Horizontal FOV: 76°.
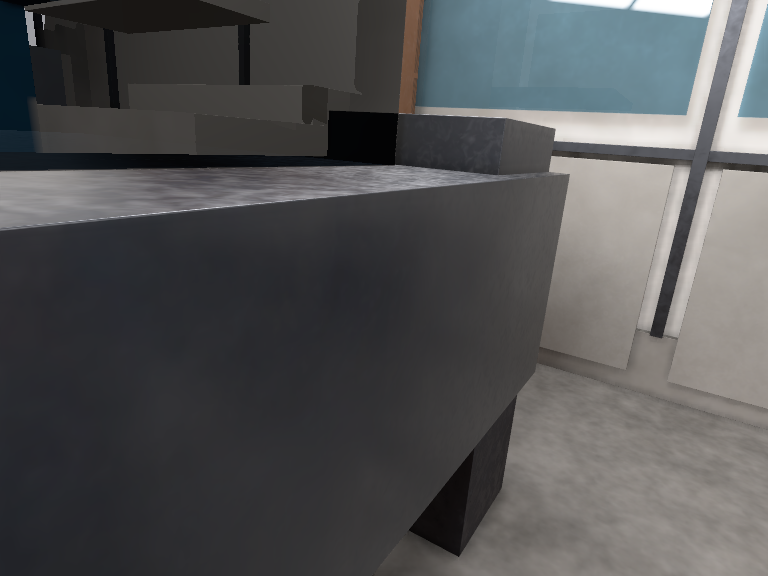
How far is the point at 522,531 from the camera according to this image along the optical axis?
1667mm

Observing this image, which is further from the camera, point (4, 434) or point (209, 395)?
point (209, 395)

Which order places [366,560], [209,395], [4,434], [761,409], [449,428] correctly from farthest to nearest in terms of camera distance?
[761,409] > [449,428] > [366,560] > [209,395] > [4,434]

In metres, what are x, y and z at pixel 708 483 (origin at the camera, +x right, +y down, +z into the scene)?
(1.322, 0.797, 1.985)

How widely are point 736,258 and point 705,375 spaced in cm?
61.3

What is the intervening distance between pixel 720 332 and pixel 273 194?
102.26 inches

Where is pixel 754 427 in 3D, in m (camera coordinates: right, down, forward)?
(1.850, 0.697, 2.434)

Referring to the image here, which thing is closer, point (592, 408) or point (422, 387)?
point (422, 387)

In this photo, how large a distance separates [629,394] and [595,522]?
3.762 ft

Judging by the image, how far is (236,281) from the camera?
48.3cm

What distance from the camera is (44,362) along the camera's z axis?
347mm

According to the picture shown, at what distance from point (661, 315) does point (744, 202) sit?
646 mm

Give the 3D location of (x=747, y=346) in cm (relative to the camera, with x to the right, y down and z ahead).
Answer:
(176.4, 28.4, 236.5)

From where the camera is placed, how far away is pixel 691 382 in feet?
8.30

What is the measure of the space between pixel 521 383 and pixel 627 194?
1.39 metres

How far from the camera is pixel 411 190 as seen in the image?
2.432 ft

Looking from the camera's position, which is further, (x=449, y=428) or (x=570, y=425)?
(x=570, y=425)

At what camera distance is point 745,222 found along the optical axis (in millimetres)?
2266

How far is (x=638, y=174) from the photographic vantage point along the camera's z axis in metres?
2.46

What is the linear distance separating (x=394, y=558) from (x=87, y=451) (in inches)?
53.85

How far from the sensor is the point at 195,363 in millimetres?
462

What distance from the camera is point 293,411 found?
60.9cm

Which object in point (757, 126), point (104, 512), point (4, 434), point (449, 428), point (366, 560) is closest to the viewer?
point (4, 434)
